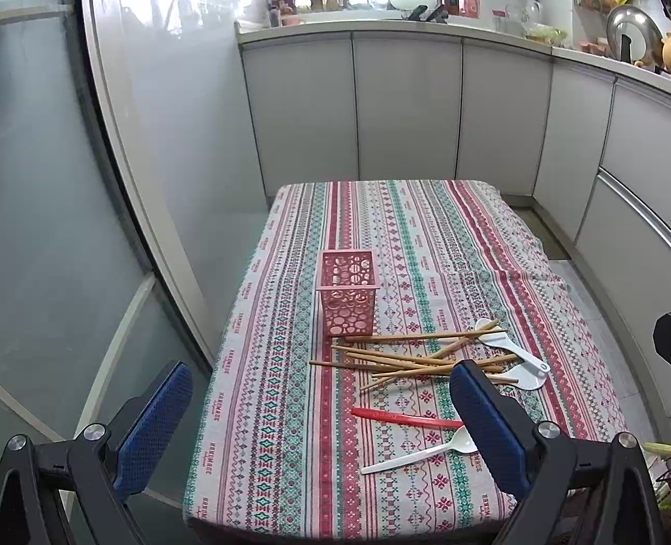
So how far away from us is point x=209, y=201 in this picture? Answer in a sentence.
Point x=209, y=201 has a depth from the camera of 80.7 cm.
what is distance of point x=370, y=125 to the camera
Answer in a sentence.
The camera sees point x=370, y=125 at a depth of 111.6 cm.
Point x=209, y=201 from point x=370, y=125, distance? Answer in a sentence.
The direct distance between point x=209, y=201 and point x=370, y=125 works out to 67.0 cm.
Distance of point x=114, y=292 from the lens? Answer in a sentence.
Measured from the camera, point x=114, y=292 is 31.2 cm away.
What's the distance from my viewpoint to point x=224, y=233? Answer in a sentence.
Point x=224, y=233 appears at a camera distance of 90.9 cm.
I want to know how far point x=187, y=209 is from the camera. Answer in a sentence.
From the lens, point x=187, y=209 is about 68.3 cm away.
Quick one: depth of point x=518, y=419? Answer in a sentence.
The estimated depth of point x=518, y=419 from the camera is 7.4 cm.
